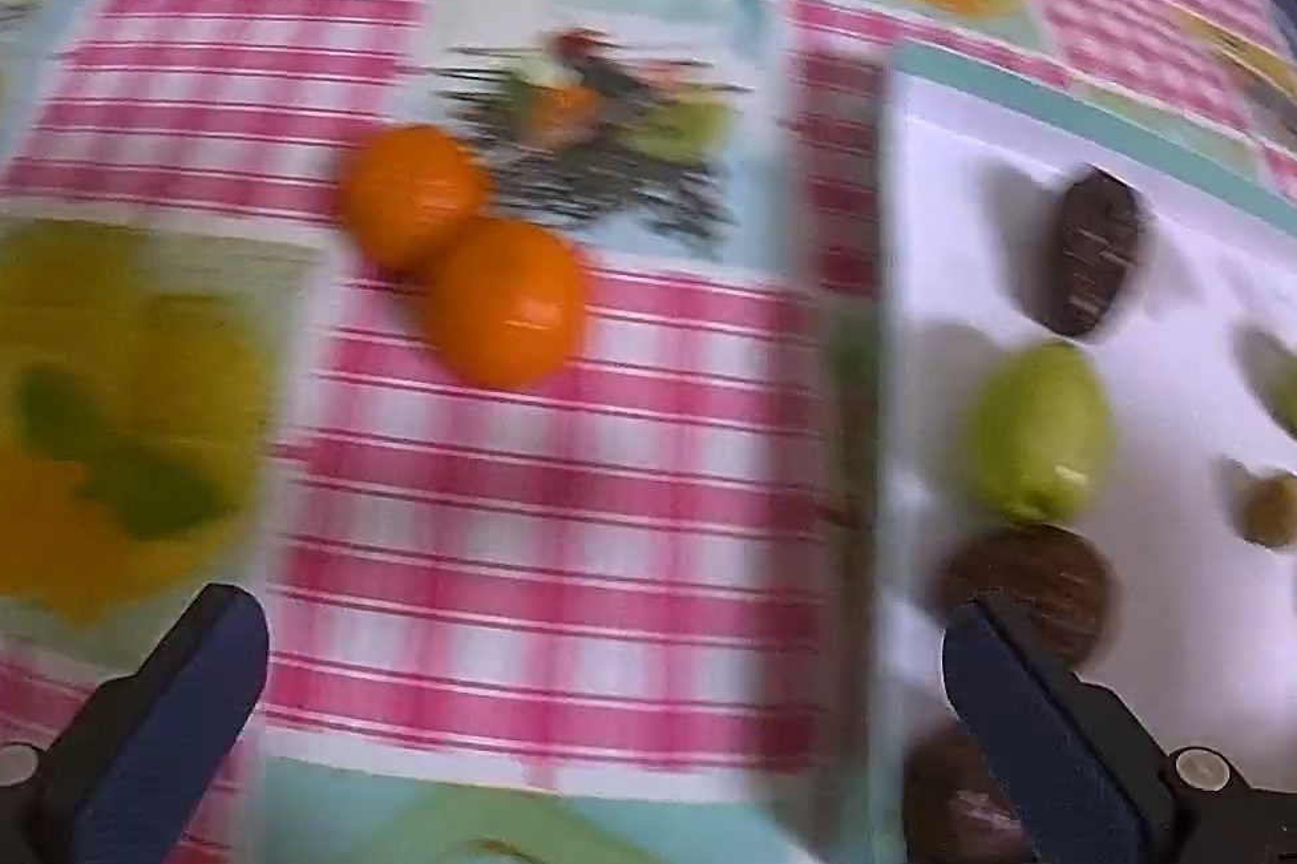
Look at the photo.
Which is closest to the camera between the white tray and the green pear at (x=1038, y=433)? Tell me briefly. Looks like the green pear.
What's the grasp width for the orange at (x=506, y=289)? Measure in inches. Tell me briefly. 1.3 inches wide.
If I drew a straight line from the dark brown fruit at (x=1053, y=570) to the orange at (x=506, y=289), how long would it be? Measure in inches. Tell me briefly. 5.3 inches or so.
So how far away from us is the dark brown fruit at (x=1053, y=570) in this picture? Measure in inches. Tell me briefly. Estimated at 6.1 inches.
Need depth of the orange at (x=506, y=289) from the camera. Measure in inches. Tell me briefly. Depth: 6.7 inches.
Checking: how far is the green pear at (x=1038, y=433) from the white tray at (x=1245, y=283)? Measure in inches. Tell me briefly. 7.1 inches
